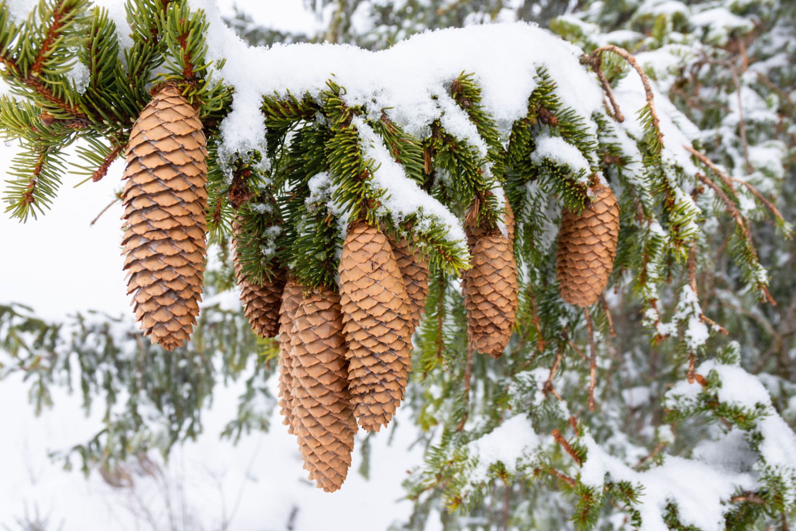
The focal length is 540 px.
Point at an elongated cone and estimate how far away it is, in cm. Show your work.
Pixel: (165, 218)
Endpoints: (167, 87), (167, 349)
Apparent size = 349 - 87 = 262 px
Physical size ≈ 11.6 cm
Depth = focal length × physical size / apparent size = 540 × 11.6 / 262 = 23.9 cm
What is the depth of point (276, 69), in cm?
30.2
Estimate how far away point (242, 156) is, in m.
0.283
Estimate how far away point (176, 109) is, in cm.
25.1
